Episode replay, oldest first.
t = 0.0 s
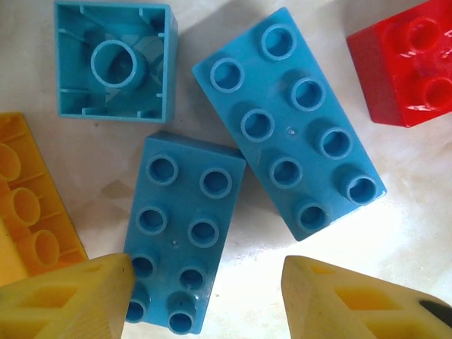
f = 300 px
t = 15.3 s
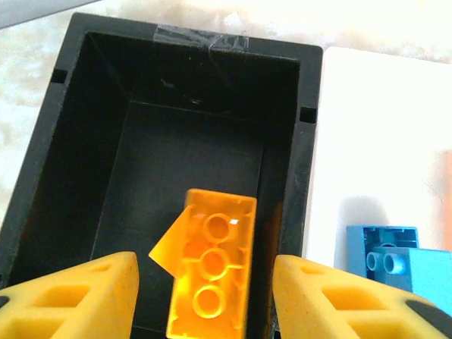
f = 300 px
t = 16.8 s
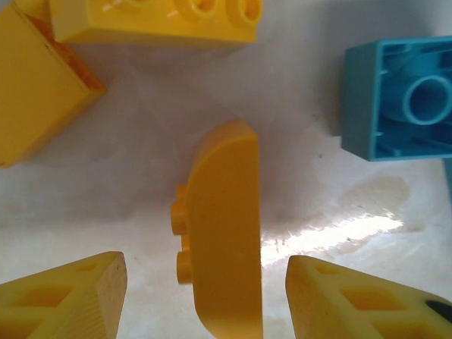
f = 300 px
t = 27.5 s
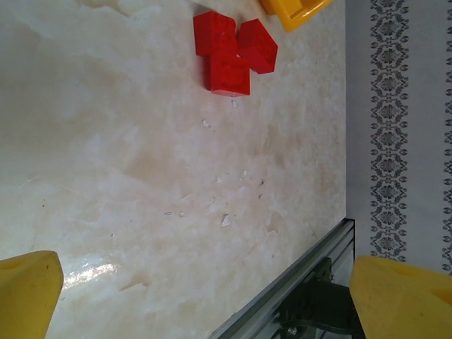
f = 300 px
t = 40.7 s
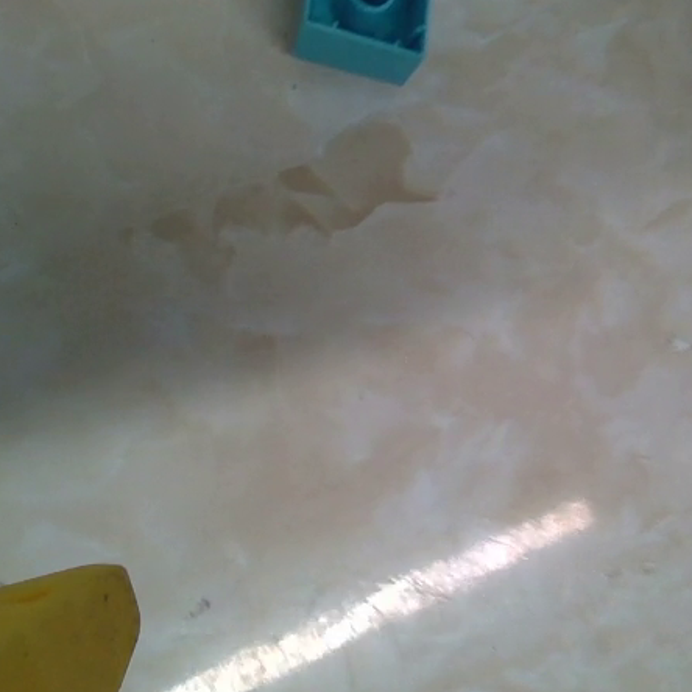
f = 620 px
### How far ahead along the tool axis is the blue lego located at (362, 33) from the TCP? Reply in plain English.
Approximately 0.114 m.

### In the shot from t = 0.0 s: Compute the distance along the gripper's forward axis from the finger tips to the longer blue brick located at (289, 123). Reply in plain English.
Roughly 0.013 m.

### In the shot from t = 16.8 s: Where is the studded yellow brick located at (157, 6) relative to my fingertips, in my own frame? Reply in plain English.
Move 0.010 m left, 0.073 m up and 0.001 m back.

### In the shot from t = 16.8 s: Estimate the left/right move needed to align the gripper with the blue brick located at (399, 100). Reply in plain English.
Best guess: 0.052 m right.

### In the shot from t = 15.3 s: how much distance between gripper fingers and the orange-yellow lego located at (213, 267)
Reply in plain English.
Looks like 0.038 m.

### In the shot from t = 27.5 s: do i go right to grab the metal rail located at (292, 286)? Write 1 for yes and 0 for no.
1

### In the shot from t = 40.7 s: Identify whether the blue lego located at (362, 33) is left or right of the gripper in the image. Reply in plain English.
I'd say left.

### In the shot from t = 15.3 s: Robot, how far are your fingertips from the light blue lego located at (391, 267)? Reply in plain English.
About 0.106 m straight-line.

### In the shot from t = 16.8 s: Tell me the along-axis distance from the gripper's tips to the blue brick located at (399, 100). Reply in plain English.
Estimated 0.010 m.

